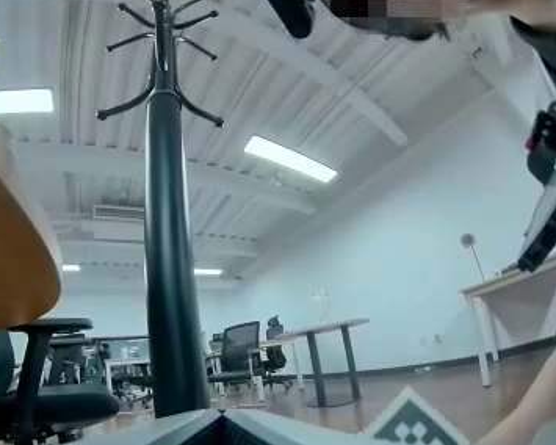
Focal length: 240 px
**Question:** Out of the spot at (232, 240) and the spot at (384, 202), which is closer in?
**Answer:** The spot at (384, 202)

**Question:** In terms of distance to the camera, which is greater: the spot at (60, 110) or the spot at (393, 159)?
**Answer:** The spot at (393, 159)

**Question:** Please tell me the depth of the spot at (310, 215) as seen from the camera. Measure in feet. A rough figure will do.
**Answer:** About 14 feet

